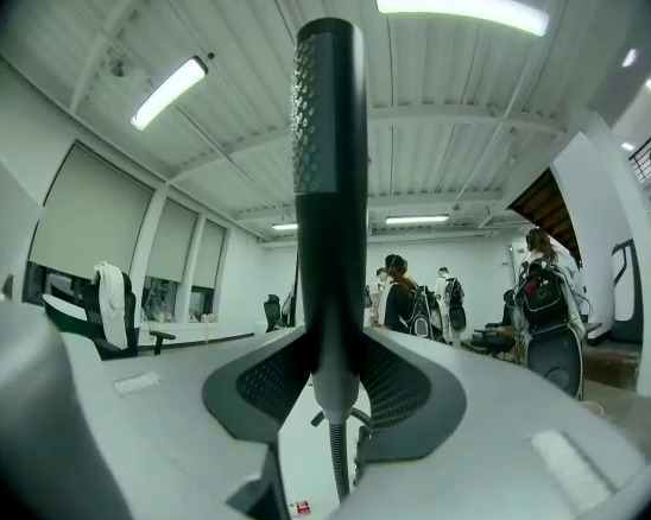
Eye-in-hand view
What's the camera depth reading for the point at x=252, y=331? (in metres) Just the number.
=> 4.31
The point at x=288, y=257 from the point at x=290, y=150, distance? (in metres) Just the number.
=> 2.94
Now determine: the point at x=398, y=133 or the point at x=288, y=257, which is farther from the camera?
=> point at x=288, y=257
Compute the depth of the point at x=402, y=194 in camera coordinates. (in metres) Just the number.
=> 2.75
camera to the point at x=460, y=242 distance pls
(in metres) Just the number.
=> 3.46
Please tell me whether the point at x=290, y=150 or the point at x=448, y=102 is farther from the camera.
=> point at x=290, y=150
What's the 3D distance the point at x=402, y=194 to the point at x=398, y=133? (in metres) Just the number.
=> 1.29
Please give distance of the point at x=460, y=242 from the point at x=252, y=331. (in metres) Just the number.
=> 5.44
